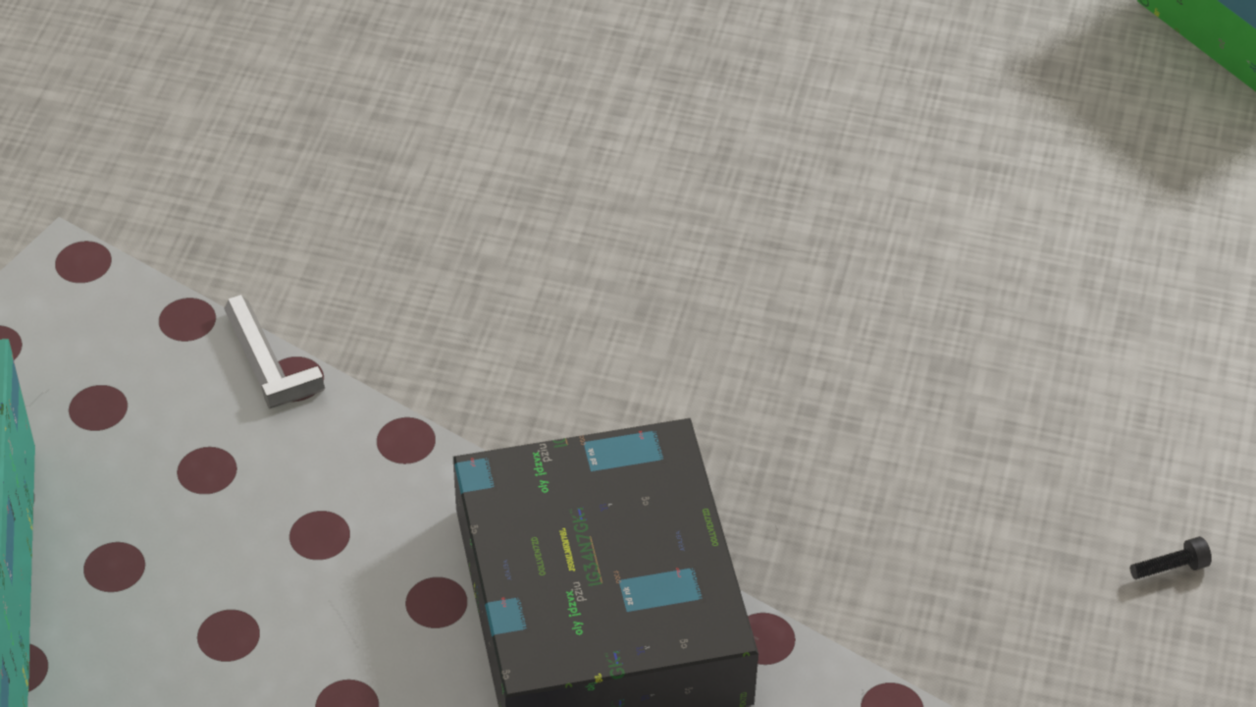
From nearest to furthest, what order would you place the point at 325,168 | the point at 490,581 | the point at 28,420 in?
the point at 490,581, the point at 28,420, the point at 325,168

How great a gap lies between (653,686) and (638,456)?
76mm

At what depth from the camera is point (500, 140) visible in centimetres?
95.1

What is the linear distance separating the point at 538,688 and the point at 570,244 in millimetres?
193

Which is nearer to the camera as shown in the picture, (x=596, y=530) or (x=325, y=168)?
(x=596, y=530)

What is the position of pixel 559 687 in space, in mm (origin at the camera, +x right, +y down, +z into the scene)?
(-19, 93, 779)

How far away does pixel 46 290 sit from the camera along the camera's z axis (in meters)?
0.906

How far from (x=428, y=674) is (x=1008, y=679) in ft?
0.553

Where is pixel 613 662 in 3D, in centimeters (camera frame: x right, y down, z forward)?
(-0.4, 8.6, 78.4)

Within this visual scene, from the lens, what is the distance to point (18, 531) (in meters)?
0.813

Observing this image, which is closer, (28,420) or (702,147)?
(28,420)

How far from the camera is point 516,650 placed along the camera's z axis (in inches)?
30.95

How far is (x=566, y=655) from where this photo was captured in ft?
2.576

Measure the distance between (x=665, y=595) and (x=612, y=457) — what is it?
52 mm

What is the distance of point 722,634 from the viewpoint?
79.0 centimetres

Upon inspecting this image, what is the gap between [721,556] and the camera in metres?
0.807

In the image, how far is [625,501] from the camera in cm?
81.9
